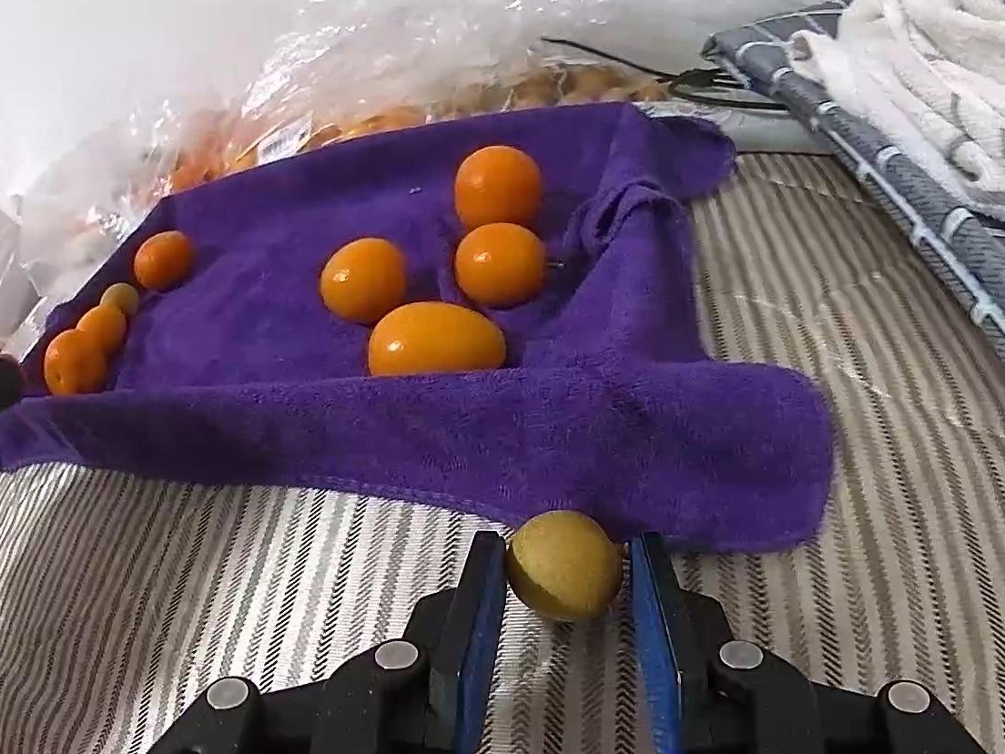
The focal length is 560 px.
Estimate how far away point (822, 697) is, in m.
0.069
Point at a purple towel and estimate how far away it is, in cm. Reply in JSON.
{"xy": [610, 416], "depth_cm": 12.8}
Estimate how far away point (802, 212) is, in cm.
23.8
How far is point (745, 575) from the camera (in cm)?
12.8
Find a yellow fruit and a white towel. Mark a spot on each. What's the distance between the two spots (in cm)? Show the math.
Yellow fruit: at (564, 568), depth ≈ 11.2 cm
White towel: at (989, 92), depth ≈ 15.0 cm
Difference across the image ≈ 23.2 cm
Depth difference = 15.0 − 11.2 = 3.8 cm
Total distance = √(difference across the image² + depth difference²) = √(23.2² + 3.8²) = 23.5 cm
